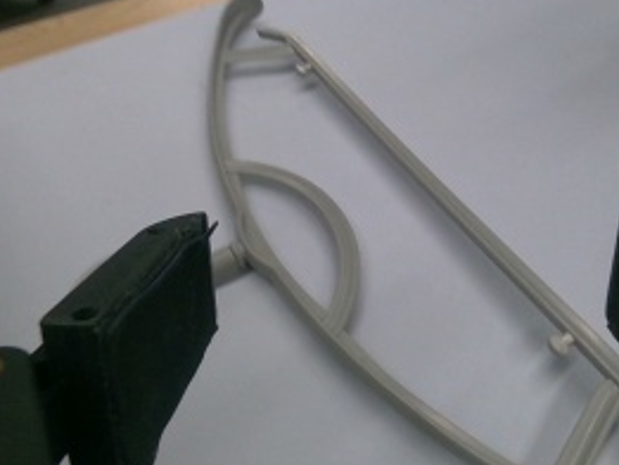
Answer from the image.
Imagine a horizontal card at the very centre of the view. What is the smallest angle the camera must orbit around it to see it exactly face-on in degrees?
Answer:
39°
